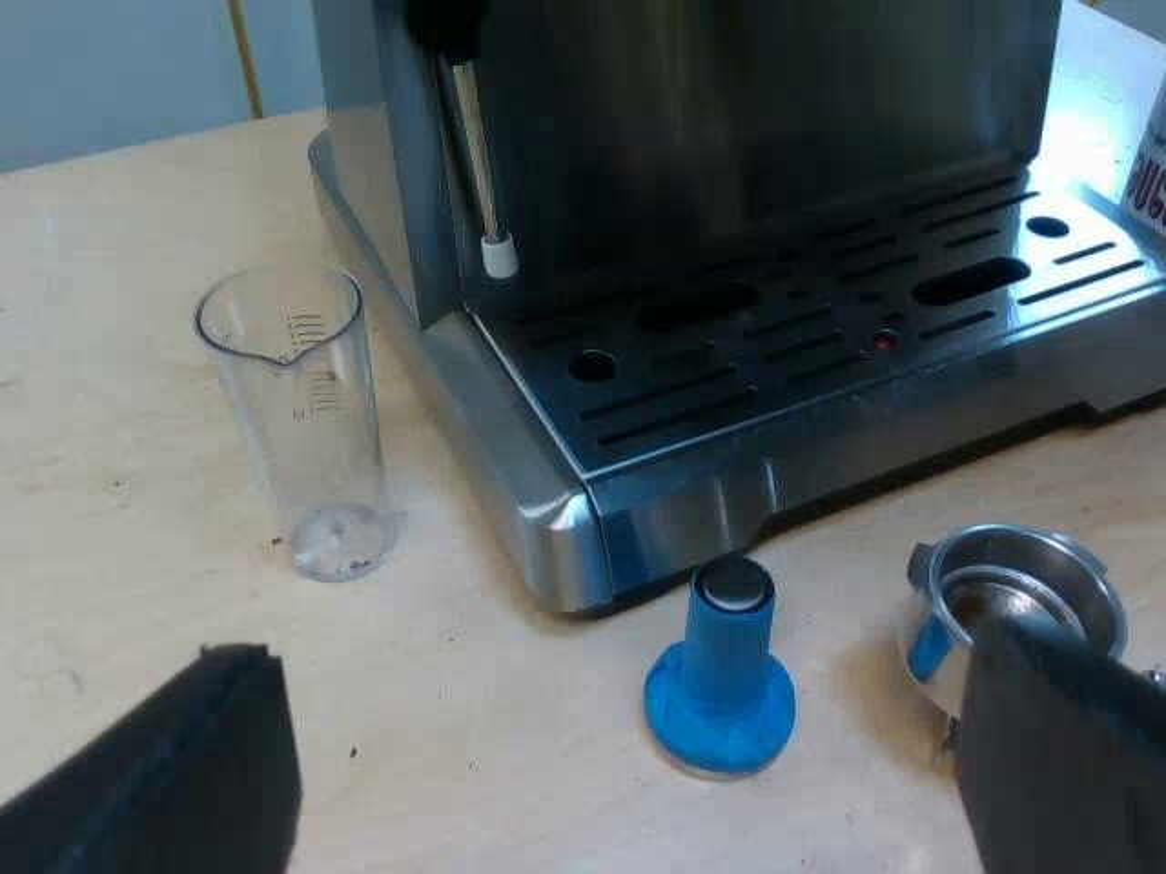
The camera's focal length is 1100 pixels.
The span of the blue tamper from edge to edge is five centimetres.
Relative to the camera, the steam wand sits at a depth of forty centimetres.
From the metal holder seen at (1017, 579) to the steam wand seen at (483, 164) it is twenty-three centimetres.
